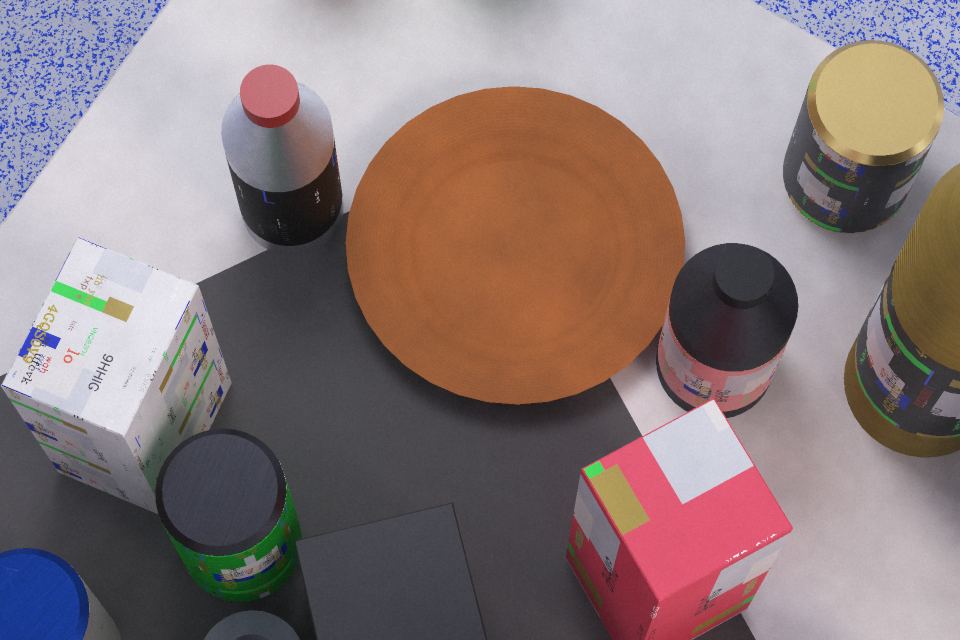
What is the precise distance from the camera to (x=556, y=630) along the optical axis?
124.4 cm

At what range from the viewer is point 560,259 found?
1308 mm

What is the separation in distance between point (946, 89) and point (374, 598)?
4.458 ft

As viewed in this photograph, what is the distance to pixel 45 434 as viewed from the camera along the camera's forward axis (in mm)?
1183

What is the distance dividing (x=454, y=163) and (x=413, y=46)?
0.08 m

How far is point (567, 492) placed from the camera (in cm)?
126.8

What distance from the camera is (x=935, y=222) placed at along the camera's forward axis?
1061 millimetres

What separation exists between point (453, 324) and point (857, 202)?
23.7 cm

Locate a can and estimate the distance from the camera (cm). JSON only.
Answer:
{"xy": [862, 135], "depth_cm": 121.9}

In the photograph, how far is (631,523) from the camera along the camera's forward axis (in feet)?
3.50

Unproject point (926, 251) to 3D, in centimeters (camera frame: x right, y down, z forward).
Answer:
(20.9, -3.2, 106.5)

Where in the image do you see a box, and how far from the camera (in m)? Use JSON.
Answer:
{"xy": [674, 530], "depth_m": 1.065}

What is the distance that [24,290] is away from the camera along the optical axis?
51.42 inches

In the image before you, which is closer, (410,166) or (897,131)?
(897,131)

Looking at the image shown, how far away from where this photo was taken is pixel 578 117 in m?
1.32

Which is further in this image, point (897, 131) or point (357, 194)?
point (357, 194)

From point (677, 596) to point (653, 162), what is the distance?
1.079ft

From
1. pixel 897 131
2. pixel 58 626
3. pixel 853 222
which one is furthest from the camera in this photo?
pixel 853 222

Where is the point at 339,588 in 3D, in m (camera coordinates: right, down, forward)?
(-0.071, 0.136, 1.155)
